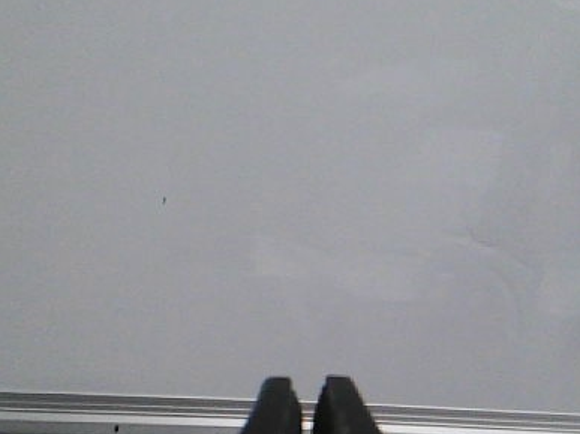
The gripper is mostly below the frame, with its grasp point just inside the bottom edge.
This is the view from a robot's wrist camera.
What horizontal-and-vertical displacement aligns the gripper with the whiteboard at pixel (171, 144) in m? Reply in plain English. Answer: 0.048 m to the left and 0.004 m up.
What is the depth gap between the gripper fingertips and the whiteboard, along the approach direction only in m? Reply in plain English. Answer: 0.163 m from the fingertips.
